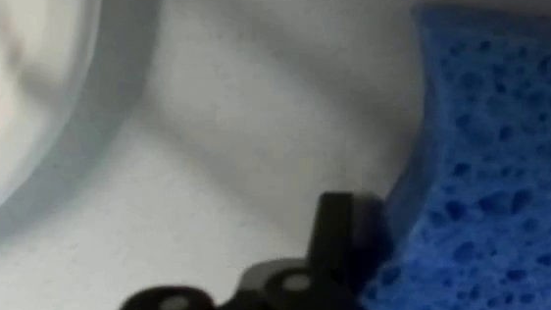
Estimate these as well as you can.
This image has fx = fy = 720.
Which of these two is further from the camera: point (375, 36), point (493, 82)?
point (375, 36)
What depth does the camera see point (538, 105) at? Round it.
~13 centimeters
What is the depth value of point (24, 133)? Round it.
~15 centimeters
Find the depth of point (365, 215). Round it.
~16 centimeters
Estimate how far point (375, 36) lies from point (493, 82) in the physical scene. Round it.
~3 centimeters
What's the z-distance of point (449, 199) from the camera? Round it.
~13 centimeters
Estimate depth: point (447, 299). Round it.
~15 centimeters
